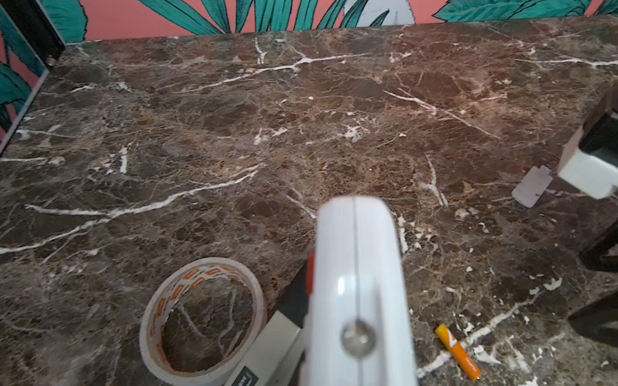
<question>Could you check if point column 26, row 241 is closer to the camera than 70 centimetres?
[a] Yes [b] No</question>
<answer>a</answer>
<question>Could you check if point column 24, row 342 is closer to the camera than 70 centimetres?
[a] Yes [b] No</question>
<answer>a</answer>
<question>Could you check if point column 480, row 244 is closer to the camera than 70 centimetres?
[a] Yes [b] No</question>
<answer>a</answer>
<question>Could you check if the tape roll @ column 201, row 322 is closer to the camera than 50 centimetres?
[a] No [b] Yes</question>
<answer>b</answer>
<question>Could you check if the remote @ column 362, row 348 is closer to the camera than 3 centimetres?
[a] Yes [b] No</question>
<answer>b</answer>
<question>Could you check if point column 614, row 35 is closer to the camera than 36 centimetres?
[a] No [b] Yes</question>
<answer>a</answer>
